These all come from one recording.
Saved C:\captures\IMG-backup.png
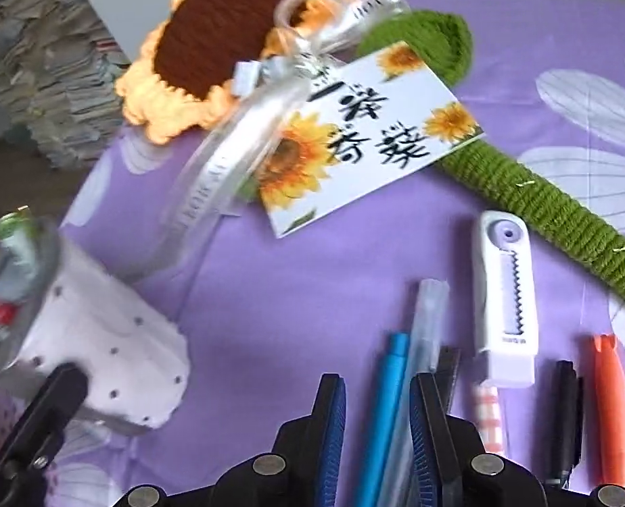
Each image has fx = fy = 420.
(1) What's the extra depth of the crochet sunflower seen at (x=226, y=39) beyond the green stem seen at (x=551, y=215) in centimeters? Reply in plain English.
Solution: That's about 9 cm.
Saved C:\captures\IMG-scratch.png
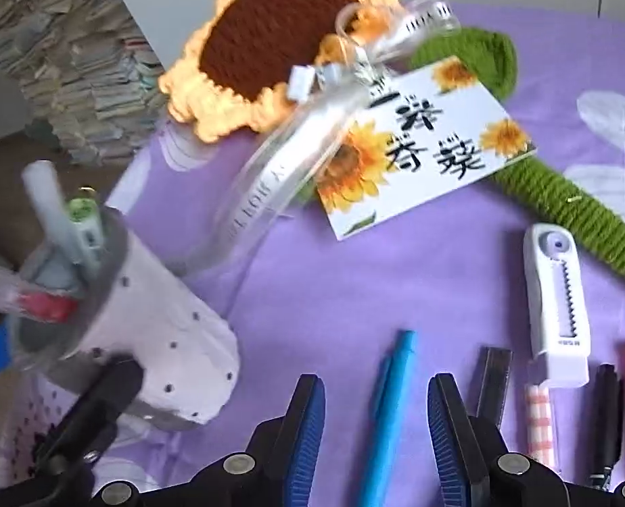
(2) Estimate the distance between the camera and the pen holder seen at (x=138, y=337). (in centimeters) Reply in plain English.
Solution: Approximately 14 cm.
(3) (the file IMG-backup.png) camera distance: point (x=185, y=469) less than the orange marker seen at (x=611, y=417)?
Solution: no
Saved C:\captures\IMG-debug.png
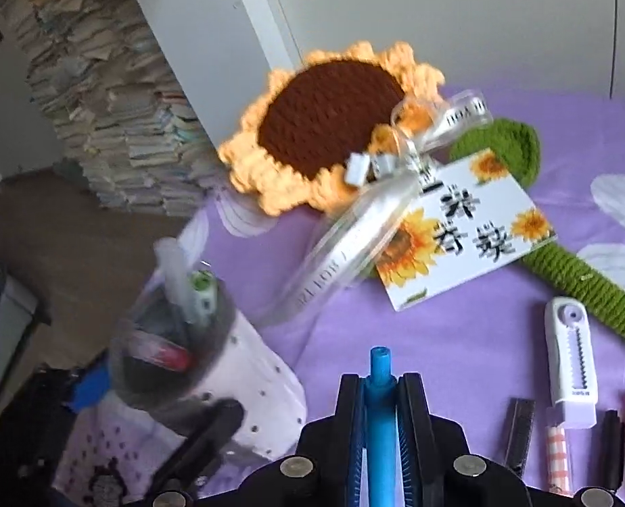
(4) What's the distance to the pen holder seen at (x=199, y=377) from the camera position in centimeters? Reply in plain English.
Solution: I'd estimate 16 cm.
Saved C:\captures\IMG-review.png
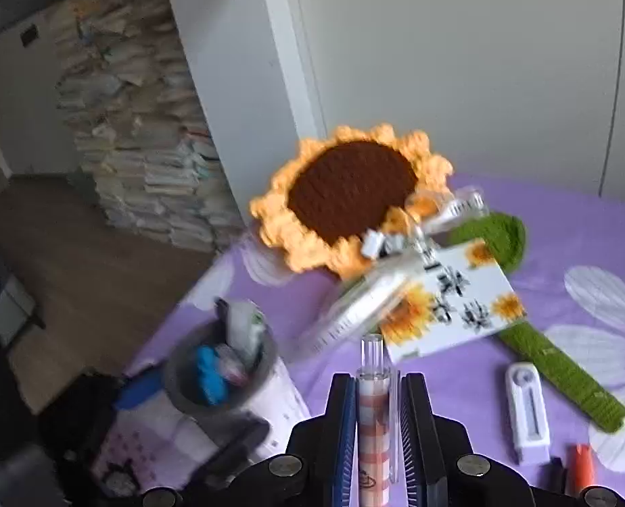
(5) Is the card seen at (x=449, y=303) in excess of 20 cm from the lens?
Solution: yes
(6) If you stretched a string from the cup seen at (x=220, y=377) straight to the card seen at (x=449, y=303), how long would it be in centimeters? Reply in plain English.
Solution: Somewhere around 19 cm.
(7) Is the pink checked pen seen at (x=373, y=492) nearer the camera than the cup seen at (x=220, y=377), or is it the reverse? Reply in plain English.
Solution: That's the pink checked pen.
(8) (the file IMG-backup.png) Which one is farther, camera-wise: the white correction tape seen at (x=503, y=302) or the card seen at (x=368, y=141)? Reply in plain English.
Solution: The card.
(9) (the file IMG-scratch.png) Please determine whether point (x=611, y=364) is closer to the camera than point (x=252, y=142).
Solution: yes
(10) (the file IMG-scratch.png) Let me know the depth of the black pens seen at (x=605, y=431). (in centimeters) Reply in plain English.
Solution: Around 12 cm.
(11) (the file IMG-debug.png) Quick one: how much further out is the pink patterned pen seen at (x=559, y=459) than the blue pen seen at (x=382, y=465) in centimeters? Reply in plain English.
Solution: 3 cm behind.
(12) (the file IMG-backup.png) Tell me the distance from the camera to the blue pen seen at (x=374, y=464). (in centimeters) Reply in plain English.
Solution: Roughly 14 cm.
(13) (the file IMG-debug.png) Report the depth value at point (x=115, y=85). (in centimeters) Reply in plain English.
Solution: Approximately 99 cm.
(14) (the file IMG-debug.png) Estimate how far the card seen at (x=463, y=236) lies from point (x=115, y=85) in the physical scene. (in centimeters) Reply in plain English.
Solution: ~108 cm
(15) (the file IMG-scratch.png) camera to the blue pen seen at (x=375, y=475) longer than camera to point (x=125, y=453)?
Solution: no
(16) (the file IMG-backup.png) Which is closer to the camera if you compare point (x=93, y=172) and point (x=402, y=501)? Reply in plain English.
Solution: Looks like point (x=402, y=501).
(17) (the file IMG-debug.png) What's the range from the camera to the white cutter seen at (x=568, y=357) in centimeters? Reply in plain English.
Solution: I'd estimate 18 cm.
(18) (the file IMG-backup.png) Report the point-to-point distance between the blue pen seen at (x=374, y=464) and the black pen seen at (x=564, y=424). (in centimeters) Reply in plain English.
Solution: Roughly 7 cm in a straight line.
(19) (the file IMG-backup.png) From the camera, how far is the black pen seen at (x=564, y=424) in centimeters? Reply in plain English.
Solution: The camera is 12 cm from the black pen seen at (x=564, y=424).
